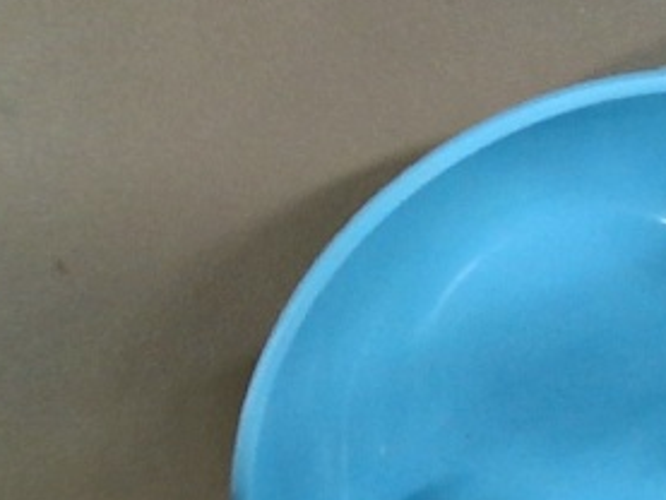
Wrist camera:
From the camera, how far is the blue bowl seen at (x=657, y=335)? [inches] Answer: 7.2 inches.
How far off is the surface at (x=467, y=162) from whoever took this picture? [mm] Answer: 147 millimetres.
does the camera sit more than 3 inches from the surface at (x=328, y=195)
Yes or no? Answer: Yes.
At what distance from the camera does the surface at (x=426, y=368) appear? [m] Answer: 0.184 metres.
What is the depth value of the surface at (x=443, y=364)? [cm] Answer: 18.4 centimetres.
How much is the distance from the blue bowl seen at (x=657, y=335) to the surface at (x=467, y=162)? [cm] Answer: 6.5 centimetres.
